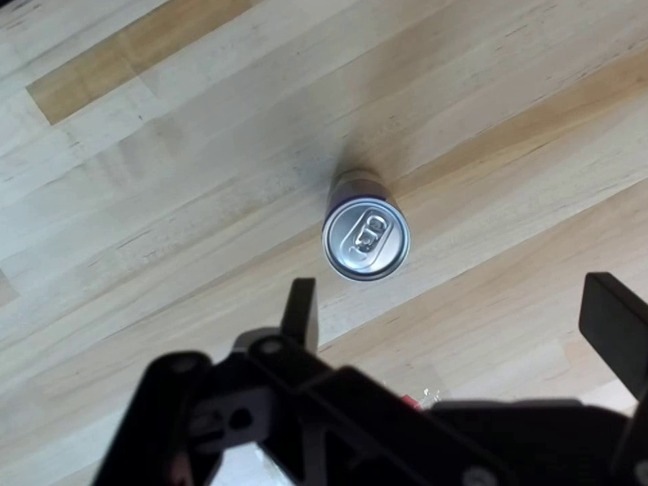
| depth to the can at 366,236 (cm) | 27.9 |
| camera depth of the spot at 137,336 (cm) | 45.0 |
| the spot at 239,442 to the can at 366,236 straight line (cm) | 17.4 |
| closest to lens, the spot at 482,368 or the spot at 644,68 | spot at 644,68 |
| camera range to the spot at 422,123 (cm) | 39.2 |
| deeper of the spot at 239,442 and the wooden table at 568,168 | wooden table at 568,168 |
